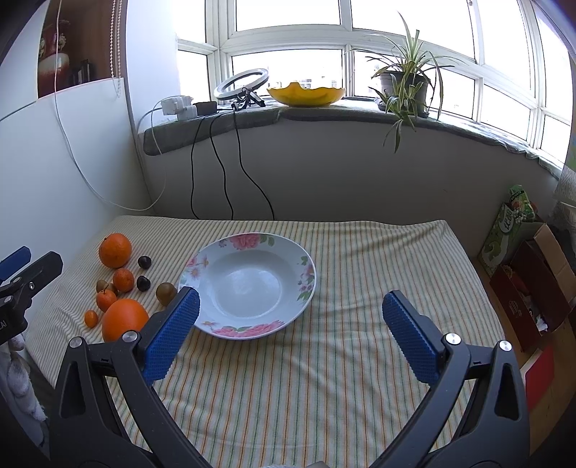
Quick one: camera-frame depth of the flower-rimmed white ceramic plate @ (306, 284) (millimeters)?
255 mm
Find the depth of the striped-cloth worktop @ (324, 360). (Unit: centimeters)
19.6 cm
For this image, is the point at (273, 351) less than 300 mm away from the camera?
Yes
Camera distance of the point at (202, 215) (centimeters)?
61.1 cm
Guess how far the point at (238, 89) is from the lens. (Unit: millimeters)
706 mm
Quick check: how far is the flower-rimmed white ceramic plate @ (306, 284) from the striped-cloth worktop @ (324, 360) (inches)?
3.6 in
